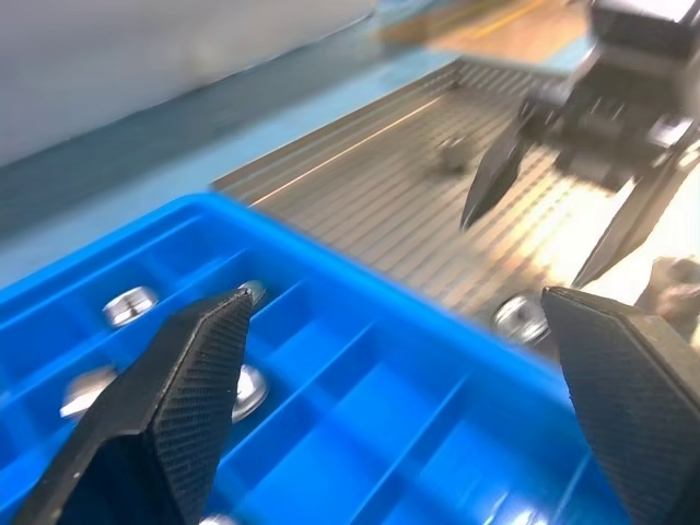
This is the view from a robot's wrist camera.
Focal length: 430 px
Between the spot at (357,366) and the spot at (79,300), the one closer to the camera is the spot at (357,366).
Looking through the camera, the spot at (606,109) is about 21.6 cm away.
Seen from the camera, the spot at (474,256) lies further off than the spot at (200,391) by about 25.2 cm.
Seen from the camera, the spot at (665,186) lies at a depth of 20.4 cm.
